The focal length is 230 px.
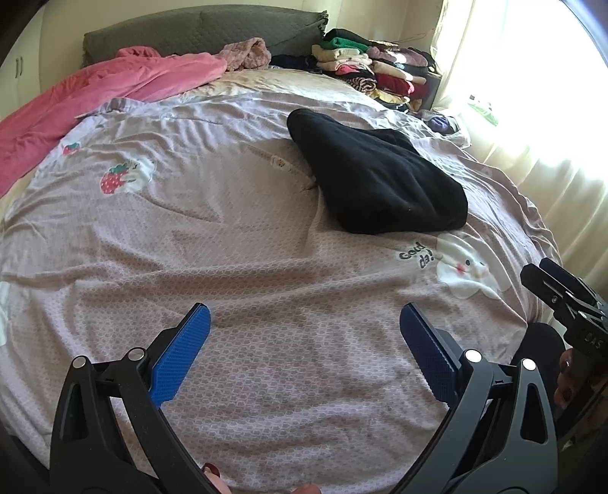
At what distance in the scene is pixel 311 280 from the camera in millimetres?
174

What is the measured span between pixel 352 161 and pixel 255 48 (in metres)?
1.650

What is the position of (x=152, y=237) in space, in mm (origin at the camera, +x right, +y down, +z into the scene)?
(-138, -5, 182)

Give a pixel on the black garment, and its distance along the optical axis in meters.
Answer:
[376, 178], 0.208 meters

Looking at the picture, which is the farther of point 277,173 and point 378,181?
point 277,173

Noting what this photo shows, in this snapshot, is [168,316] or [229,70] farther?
[229,70]

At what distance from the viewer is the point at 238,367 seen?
127 millimetres

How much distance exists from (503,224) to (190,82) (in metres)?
1.075

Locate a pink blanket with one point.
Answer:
[95, 91]

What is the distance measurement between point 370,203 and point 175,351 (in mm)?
180

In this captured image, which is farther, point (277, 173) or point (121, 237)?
point (277, 173)

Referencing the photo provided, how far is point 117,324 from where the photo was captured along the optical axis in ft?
0.392

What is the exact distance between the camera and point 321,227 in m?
0.214

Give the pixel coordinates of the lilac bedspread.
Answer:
(227, 247)

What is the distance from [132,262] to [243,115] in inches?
14.03

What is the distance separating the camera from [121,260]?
15.3cm

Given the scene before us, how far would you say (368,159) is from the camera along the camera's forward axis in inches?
8.78

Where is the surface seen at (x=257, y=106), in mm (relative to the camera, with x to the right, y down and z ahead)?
(-103, -303, 453)

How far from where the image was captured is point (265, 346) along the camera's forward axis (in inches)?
5.49

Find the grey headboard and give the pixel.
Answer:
(198, 30)

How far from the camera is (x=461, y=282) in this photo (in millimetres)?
202
